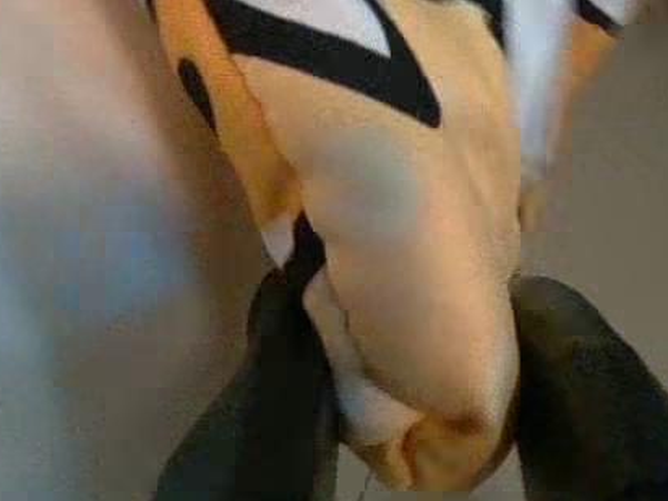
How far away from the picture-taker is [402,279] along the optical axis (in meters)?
0.068

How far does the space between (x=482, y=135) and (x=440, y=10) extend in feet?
0.083

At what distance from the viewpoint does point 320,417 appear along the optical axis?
0.067 meters

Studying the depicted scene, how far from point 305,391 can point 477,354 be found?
0.019 metres

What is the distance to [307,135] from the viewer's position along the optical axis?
0.072 m

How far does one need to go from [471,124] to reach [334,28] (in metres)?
0.021

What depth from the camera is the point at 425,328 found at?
6.9 cm

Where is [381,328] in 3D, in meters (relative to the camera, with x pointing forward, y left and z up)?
(0.071, -0.005, -0.009)

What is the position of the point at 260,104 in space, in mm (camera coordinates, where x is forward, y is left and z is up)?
(74, 8, 16)

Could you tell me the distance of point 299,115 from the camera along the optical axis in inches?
2.84

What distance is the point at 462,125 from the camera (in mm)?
80

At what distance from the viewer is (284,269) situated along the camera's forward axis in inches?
3.28

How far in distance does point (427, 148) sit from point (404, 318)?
0.061ft

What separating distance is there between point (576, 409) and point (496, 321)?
12mm

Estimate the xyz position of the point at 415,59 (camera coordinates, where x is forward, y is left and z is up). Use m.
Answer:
(0.079, -0.010, 0.023)

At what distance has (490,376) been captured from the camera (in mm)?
70

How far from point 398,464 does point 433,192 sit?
0.111 feet

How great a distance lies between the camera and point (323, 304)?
2.93 inches
